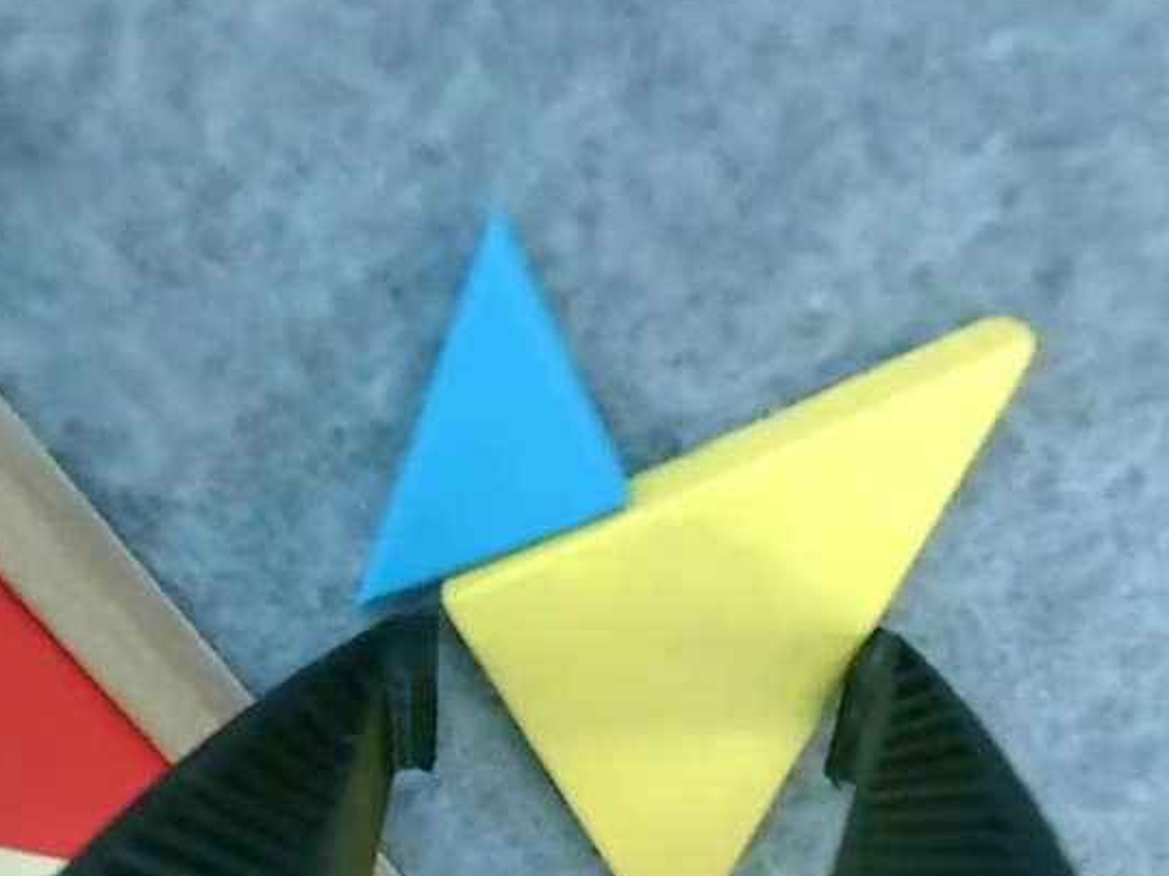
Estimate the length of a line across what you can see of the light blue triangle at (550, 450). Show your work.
Real span: about 2.3 cm
Edges: (424, 406), (625, 477)
Span in pixels = sqrt((625 - 424)^2 + (477 - 406)^2) = 213 px
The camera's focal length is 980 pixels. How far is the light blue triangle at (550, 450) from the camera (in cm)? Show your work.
Depth = focal length * real span / span in pixels = 980 * 2.3 / 213 = 10.6 cm
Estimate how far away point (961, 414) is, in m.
0.100
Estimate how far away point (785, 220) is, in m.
0.103
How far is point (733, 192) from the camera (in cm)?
10.1
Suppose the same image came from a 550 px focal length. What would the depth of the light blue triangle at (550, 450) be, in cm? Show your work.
Depth = focal length * real span / span in pixels = 550 * 2.3 / 213 = 5.9 cm
